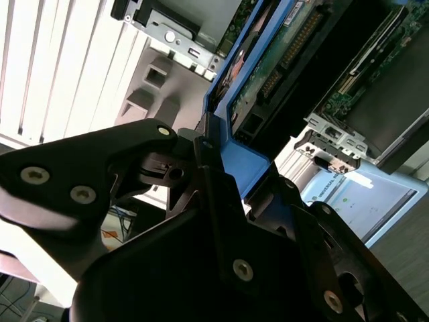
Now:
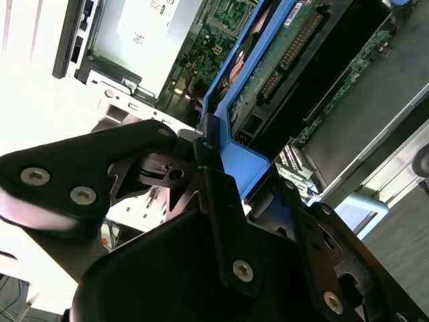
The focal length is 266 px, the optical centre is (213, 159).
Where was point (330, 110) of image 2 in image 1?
[375, 79]
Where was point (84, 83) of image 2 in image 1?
[144, 25]
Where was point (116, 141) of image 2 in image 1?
on the gripper
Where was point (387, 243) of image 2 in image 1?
[399, 240]
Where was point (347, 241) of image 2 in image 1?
on the gripper
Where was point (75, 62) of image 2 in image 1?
[136, 1]
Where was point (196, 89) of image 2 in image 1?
hidden
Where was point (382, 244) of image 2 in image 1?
[395, 240]
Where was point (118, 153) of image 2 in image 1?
on the gripper
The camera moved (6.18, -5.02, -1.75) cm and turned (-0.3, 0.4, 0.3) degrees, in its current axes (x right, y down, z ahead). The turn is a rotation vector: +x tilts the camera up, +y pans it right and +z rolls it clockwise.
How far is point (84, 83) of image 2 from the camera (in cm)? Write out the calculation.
In image 1: (144, 25)
Lens distortion: small
Corrected for the turn = (144, 25) rotated by (0.3, -0.4, -0.3) degrees = (141, 23)
Disparity in y = 23 − 83 = -60 px
Pixels from centre = 23 − 159 = -136 px
Depth = (focal length × move down − pixels from centre × move ahead) / disparity = (266 × (-5.02) − (-136) × (-1.75)) / (-60) = (-1335.32 − 238) / (-60) = -1573.32 / (-60) = 26.2 cm
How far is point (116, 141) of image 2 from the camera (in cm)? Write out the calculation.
In image 1: it moves with the camera, so can't triangulate
Depth by eye ≈ 9.0 cm
